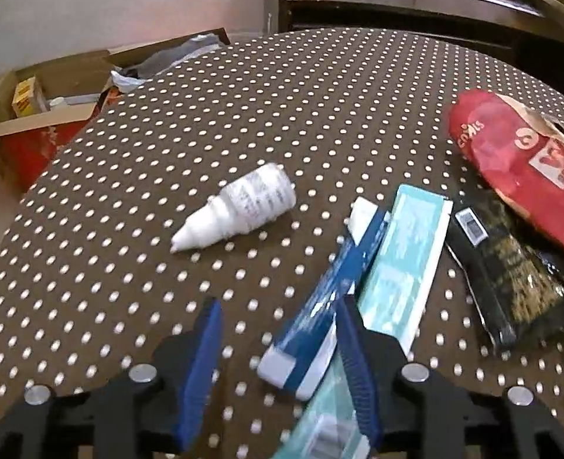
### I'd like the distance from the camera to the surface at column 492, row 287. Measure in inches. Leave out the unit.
5.6

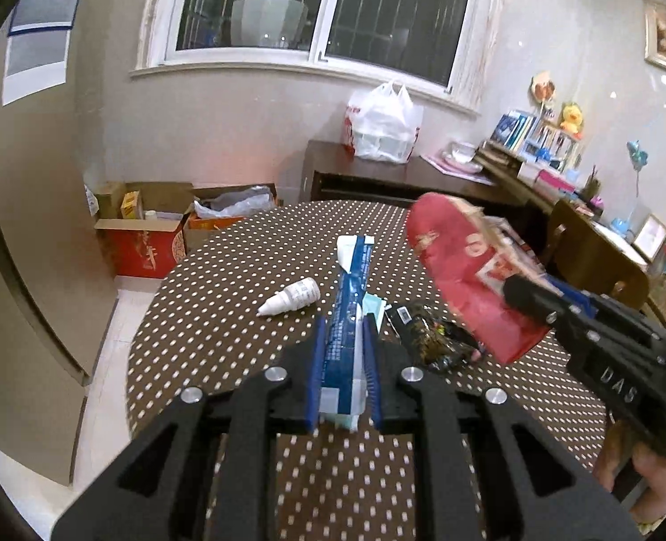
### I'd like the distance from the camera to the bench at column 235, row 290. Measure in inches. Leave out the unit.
10.3

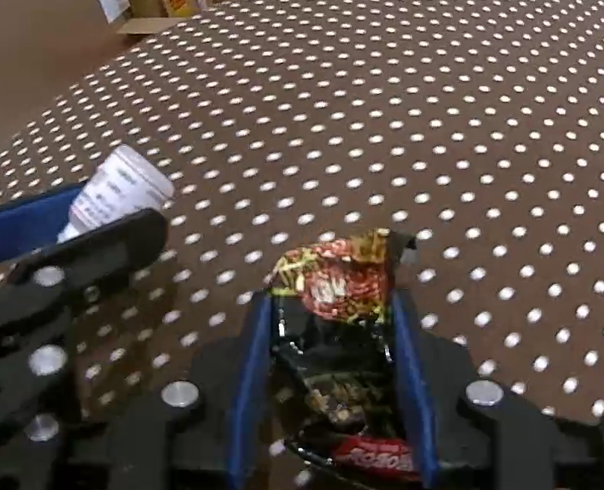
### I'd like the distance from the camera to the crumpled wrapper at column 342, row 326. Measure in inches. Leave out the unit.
4.7

